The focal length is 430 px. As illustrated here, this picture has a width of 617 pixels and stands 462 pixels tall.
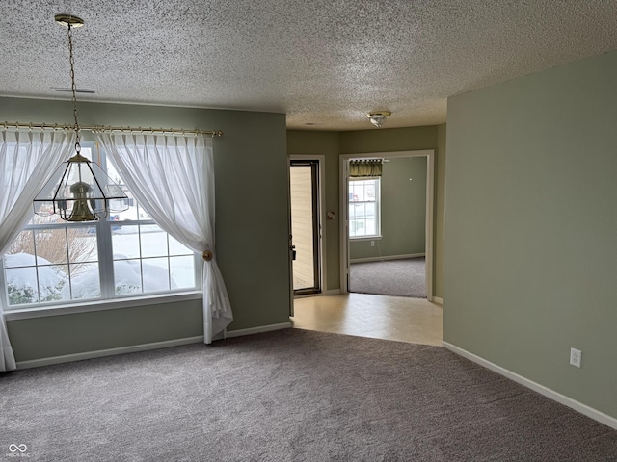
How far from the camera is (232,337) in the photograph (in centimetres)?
466

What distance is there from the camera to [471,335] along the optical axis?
12.8 feet

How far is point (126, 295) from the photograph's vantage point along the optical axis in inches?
168

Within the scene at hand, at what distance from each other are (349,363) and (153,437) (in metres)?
1.76

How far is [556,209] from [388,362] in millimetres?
1880

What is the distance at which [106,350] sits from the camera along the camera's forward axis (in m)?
4.16

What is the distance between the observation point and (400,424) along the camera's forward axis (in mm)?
2867

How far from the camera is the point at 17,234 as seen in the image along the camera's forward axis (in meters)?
3.76

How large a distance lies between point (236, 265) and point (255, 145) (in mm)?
1293

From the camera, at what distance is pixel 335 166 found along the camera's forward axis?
6273mm

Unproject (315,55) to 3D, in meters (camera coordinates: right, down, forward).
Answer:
(0.04, -1.08, 2.67)

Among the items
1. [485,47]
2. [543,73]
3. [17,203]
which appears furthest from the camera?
[17,203]

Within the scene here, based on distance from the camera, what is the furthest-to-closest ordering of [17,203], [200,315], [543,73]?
[200,315] → [17,203] → [543,73]

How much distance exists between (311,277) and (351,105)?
292cm

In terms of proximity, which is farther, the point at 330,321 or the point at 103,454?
the point at 330,321

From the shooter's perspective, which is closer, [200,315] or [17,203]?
[17,203]

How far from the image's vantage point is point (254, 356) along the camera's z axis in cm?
411

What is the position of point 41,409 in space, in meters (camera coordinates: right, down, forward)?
(-1.94, 1.30, 3.16)

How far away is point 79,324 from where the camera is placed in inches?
159

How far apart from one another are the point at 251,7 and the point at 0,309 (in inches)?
135

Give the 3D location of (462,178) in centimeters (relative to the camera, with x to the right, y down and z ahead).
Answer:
(138, -47, 390)

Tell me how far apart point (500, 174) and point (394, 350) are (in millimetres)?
1883

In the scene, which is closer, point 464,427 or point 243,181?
point 464,427
